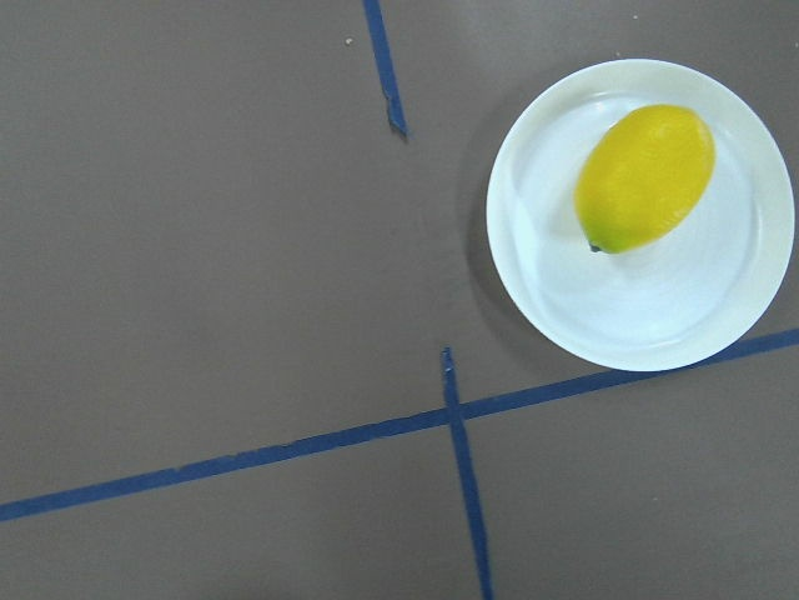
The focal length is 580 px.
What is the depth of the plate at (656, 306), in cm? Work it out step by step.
Actual size ≈ 18.8 cm
Edges: (640, 59), (640, 370)
Apparent size = 370 - 59 = 311 px
Distance = focal length × actual size / apparent size = 580 × 18.8 / 311 = 35.1 cm
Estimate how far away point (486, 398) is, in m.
0.353
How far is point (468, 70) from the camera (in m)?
0.366
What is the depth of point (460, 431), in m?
0.352
